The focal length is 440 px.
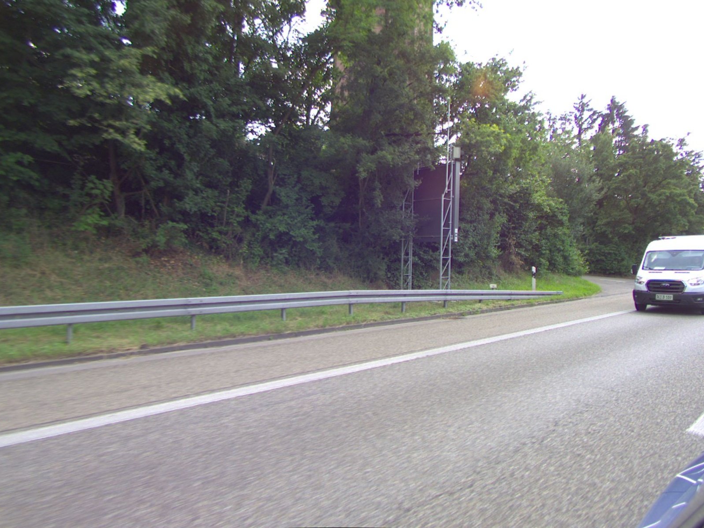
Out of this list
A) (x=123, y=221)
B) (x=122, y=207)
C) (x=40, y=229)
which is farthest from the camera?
(x=122, y=207)

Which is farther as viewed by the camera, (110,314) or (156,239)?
(156,239)

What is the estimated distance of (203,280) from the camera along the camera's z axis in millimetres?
11723

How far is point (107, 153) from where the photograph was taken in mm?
14623

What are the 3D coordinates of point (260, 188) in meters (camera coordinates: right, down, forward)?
(-3.47, -2.76, 16.44)

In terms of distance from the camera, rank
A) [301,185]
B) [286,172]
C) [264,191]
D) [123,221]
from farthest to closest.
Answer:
[301,185]
[264,191]
[286,172]
[123,221]

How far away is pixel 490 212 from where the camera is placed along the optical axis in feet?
75.2

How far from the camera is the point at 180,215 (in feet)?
49.9

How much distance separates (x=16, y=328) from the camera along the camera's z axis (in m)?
7.01

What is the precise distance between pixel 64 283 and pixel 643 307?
1728 centimetres

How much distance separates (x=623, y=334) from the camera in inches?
366

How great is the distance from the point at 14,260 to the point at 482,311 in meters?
12.5

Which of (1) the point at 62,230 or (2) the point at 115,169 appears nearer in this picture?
(1) the point at 62,230

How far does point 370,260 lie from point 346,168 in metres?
3.87

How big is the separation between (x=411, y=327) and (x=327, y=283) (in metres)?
4.76

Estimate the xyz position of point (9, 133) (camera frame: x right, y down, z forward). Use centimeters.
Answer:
(-810, -298, 1008)

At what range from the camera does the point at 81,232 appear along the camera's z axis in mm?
11212

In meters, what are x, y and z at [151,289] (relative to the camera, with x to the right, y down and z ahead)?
(-4.85, 0.59, 10.43)

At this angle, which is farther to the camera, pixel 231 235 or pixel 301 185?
pixel 301 185

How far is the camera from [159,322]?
8.21 metres

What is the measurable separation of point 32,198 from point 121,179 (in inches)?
106

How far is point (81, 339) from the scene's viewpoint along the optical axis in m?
6.98

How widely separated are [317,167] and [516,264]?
11957 mm
